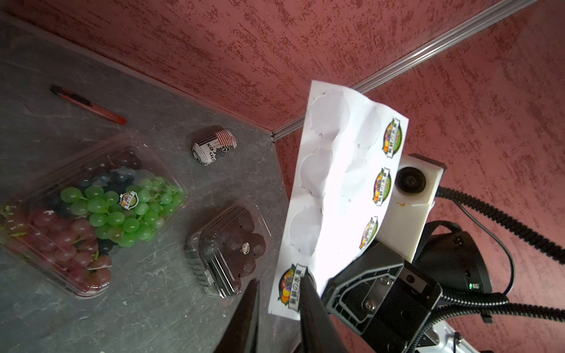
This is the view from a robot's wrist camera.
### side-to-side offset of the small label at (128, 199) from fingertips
Estimate: 21.3 centimetres left.

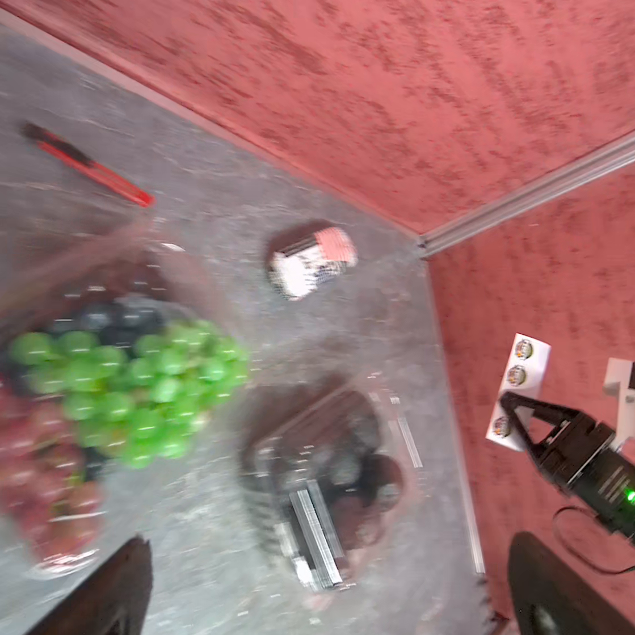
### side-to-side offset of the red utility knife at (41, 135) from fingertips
Estimate: 23.5 centimetres left.

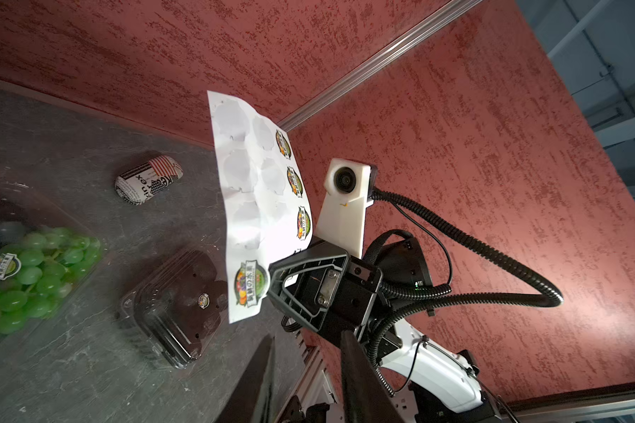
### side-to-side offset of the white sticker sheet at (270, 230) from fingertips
Estimate: 2.2 centimetres left.

